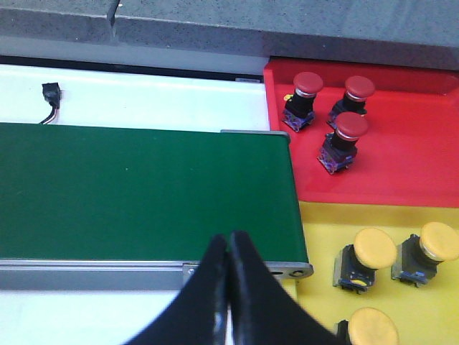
If the yellow button at (375,248) were pushed to the right in the image, would it end up nearer the photo's centre?
no

To move the yellow button at (375,248) farther from the middle of the picture, which way would it have to go, left or right?
right

After a quarter turn to the right, which edge would the red tray at (405,164) be closer to, the bottom or top?
bottom

